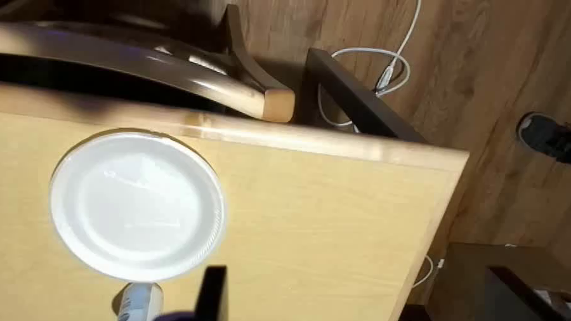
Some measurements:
From the viewpoint of this photo, the plate at (137,204) is 61 cm away.
Seen from the camera, the bottle at (139,306) lies at a depth of 63 cm.
Width-wise, the plate at (137,204) comes in at 22 cm.
